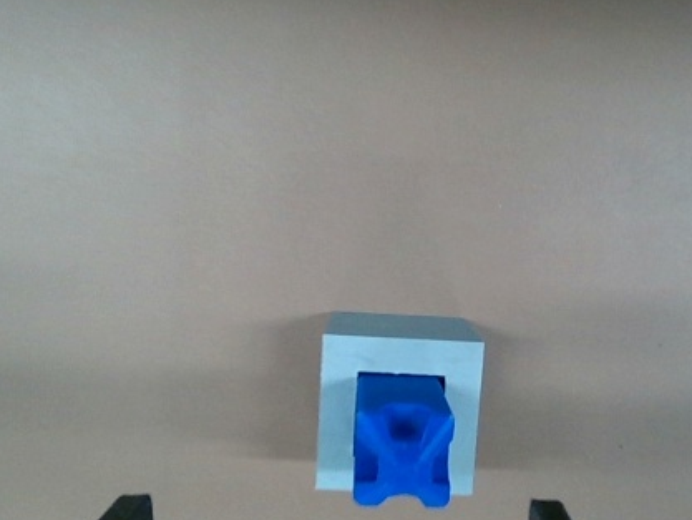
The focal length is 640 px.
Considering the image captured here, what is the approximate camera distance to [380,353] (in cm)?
35.3

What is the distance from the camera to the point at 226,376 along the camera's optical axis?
0.439 meters

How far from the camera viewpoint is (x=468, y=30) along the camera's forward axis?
416 millimetres

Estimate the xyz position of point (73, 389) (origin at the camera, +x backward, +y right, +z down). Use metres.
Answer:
(-0.442, -0.183, 0.088)

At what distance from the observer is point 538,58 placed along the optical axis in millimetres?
416

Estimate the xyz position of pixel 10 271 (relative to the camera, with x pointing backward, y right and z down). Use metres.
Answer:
(-0.437, -0.221, 0.008)

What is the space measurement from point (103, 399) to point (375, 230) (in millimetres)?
217

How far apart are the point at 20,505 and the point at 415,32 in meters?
0.417

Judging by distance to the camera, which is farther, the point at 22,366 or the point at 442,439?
the point at 22,366

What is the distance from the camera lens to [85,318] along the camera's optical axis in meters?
0.438

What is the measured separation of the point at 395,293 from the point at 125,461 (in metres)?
0.219

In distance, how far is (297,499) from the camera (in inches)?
17.52

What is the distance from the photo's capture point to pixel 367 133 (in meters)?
0.423

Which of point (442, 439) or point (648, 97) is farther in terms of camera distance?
point (648, 97)

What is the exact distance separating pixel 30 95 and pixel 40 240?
0.093 meters

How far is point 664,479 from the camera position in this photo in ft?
1.431

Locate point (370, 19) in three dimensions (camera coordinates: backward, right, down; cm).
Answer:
(-41.7, 1.7, -15.6)

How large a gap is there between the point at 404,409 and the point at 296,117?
215 millimetres

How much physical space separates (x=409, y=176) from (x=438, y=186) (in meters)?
0.021

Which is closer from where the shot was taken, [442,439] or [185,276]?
[442,439]

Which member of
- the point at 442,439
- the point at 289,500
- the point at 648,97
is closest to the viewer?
the point at 442,439

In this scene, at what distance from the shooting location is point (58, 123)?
1.405 feet

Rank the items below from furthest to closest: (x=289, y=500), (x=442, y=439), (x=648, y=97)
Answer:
(x=289, y=500), (x=648, y=97), (x=442, y=439)
